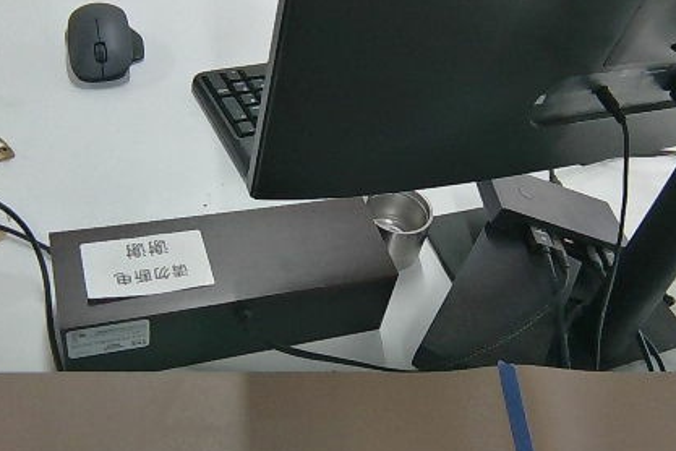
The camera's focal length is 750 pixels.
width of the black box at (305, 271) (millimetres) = 99
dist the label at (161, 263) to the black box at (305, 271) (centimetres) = 10
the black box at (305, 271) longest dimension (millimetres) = 224
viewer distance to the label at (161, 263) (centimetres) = 50
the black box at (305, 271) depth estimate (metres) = 0.52
